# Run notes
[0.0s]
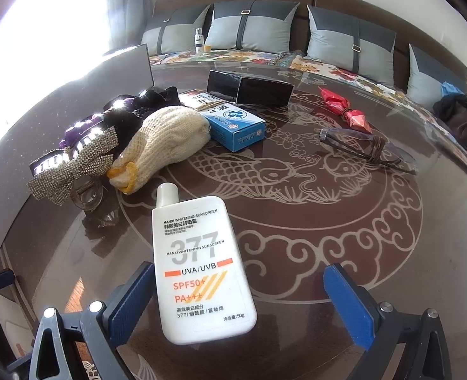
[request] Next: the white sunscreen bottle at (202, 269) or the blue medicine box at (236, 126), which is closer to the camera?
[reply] The white sunscreen bottle.
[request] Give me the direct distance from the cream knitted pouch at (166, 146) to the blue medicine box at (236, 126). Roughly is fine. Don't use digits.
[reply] Six centimetres.
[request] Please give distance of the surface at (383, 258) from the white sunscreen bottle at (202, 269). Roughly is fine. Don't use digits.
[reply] Thirteen centimetres.
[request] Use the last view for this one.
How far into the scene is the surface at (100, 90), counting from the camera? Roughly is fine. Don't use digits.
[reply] Twenty-four centimetres.
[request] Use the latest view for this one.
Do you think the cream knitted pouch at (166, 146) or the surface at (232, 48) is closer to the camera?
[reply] The cream knitted pouch at (166, 146).
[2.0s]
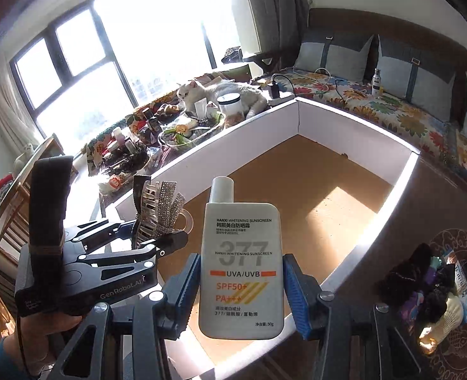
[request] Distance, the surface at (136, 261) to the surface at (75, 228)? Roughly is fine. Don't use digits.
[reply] Eleven centimetres.
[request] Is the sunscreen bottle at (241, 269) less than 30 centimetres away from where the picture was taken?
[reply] Yes.
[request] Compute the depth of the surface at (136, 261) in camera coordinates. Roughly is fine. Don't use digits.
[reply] Fourteen centimetres.
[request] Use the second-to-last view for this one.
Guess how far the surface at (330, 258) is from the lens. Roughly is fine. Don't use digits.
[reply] Eleven centimetres.
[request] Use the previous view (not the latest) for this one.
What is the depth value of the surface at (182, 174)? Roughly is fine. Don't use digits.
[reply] Seventeen centimetres.
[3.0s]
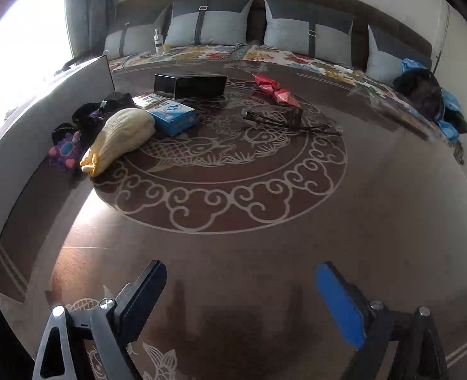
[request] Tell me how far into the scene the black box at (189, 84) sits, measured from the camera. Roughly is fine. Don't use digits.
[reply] Twenty-four centimetres.
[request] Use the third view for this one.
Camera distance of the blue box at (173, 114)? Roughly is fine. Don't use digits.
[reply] Twenty-one centimetres.
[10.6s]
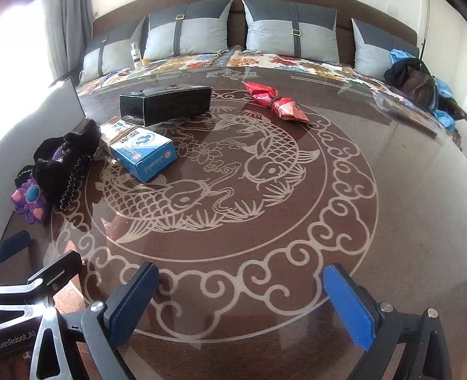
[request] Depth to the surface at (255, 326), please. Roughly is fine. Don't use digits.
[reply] Nine centimetres.
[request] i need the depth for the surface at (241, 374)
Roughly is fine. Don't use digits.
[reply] Seven centimetres.
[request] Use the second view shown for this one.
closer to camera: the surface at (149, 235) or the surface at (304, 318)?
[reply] The surface at (304, 318).
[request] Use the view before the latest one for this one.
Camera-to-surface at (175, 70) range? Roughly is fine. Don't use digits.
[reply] Forty-one centimetres.
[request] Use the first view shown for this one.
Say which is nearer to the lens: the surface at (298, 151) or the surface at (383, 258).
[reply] The surface at (383, 258).
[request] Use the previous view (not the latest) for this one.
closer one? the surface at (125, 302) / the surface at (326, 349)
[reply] The surface at (125, 302).
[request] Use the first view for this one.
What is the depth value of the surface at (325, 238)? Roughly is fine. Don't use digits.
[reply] Twelve centimetres.
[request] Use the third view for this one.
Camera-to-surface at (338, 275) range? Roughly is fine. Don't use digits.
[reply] Nine centimetres.
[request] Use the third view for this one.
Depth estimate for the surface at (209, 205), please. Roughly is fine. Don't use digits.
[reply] Sixteen centimetres.
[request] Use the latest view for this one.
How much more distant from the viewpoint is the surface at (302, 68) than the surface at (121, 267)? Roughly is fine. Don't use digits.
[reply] Fifty-seven centimetres.
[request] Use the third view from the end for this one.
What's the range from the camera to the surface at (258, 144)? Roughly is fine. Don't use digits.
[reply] Forty-two centimetres.
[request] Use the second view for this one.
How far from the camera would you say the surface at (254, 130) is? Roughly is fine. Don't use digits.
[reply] Thirty-nine centimetres.
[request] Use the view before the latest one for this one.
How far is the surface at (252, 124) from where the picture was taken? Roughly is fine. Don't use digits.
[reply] Twenty-four centimetres.
